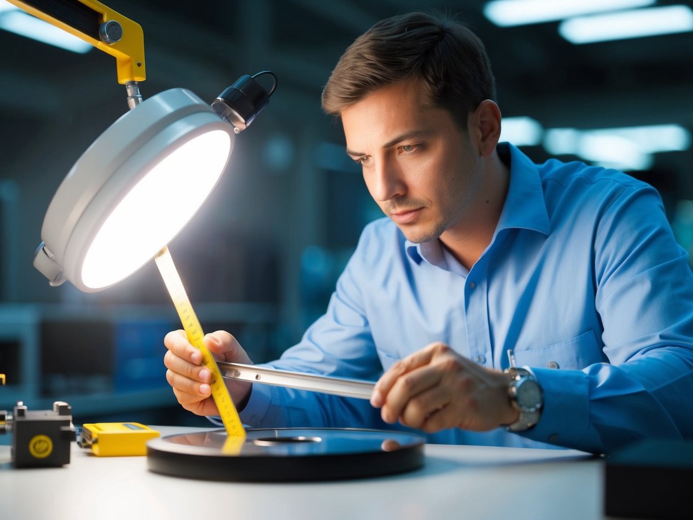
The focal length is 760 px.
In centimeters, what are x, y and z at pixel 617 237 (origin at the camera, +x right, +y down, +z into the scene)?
(48, -4, 136)

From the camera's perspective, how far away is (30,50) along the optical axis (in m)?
5.58

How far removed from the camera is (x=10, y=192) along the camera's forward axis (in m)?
3.53

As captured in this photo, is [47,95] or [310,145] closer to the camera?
[47,95]

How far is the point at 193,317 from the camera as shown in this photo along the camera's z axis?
1069 millimetres

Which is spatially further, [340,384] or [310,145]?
[310,145]

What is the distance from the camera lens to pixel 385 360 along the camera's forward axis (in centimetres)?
166

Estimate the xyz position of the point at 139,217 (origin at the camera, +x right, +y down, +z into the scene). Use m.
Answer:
(-0.27, -0.06, 0.98)

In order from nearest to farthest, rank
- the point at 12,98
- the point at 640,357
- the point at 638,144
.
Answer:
the point at 640,357
the point at 12,98
the point at 638,144

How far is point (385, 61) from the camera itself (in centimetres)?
140

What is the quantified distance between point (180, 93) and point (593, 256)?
849mm

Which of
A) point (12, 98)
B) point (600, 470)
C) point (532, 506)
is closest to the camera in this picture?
point (532, 506)

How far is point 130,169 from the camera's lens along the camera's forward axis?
81 cm

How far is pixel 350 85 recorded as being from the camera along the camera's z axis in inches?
54.7

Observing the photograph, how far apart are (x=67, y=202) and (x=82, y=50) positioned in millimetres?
5292

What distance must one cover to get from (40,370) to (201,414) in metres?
2.52

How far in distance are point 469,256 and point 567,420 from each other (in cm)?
61

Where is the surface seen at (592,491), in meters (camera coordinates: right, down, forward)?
(0.25, 0.24, 0.78)

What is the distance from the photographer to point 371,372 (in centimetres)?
174

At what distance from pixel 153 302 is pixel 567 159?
23.3ft

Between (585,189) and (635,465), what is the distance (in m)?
0.99

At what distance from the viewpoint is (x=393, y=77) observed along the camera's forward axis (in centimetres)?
139

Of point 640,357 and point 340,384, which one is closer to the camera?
point 340,384
